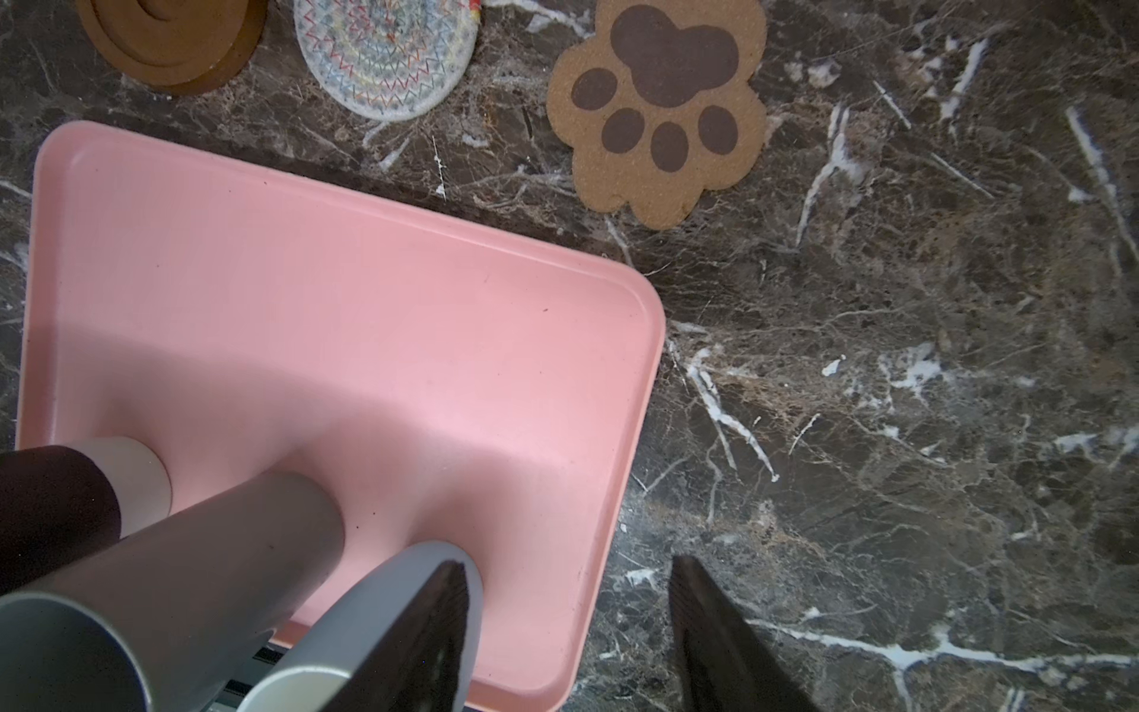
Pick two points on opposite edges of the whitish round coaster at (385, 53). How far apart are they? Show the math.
Real span ≈ 9.3 cm
Edges: (306, 60), (468, 60)
Span in the image = 468 - 306 = 162 px
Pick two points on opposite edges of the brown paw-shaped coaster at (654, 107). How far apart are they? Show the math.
Real span ≈ 11.6 cm
Edges: (548, 114), (765, 114)
Span in the image = 765 - 548 = 217 px
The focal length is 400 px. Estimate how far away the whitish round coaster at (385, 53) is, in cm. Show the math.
Depth = focal length * real span / span in the image = 400 * 9.3 / 162 = 23.0 cm
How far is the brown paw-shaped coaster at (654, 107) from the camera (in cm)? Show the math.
Depth = focal length * real span / span in the image = 400 * 11.6 / 217 = 21.4 cm
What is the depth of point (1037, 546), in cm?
22.8
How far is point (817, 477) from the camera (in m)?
0.233
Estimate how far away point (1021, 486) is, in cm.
22.5
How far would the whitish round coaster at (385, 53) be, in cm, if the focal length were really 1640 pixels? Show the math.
Depth = focal length * real span / span in the image = 1640 * 9.3 / 162 = 94.1 cm
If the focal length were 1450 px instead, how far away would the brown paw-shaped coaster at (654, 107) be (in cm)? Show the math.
Depth = focal length * real span / span in the image = 1450 * 11.6 / 217 = 77.5 cm
